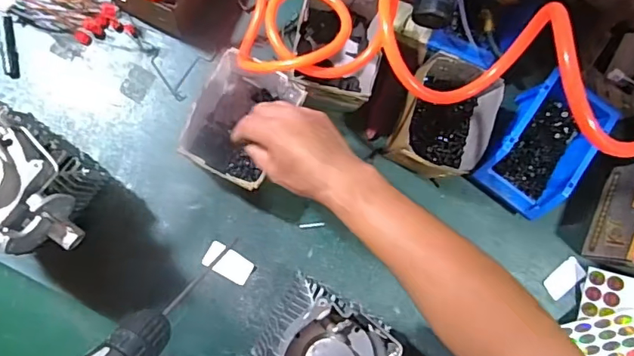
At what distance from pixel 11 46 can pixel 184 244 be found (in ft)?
1.120

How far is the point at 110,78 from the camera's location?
2.240 feet

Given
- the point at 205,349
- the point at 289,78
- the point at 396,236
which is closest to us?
the point at 396,236

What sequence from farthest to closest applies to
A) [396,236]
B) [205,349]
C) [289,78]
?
[205,349] → [289,78] → [396,236]

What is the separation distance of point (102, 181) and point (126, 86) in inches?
5.49

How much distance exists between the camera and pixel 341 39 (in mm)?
533

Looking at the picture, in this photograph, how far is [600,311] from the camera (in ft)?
2.364

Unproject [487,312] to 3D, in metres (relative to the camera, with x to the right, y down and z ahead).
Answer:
(0.131, 0.104, 0.375)

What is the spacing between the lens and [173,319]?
67.1 centimetres

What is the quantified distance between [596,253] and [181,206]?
60.2 centimetres

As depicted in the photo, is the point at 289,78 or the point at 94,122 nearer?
the point at 289,78

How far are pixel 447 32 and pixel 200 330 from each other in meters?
0.535

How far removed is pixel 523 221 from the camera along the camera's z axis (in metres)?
0.735

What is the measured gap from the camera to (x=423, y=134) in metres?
0.709

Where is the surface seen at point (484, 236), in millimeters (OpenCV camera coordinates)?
(252, 89, 739)

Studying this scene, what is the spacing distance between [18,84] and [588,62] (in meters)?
0.755

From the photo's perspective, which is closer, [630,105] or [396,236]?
[396,236]

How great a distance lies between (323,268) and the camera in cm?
69.0

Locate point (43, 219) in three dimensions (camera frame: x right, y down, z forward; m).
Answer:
(-0.260, 0.040, 0.474)

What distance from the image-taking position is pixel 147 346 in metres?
0.392

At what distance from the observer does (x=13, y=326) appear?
4.254 ft

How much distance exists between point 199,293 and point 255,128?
27.3 cm
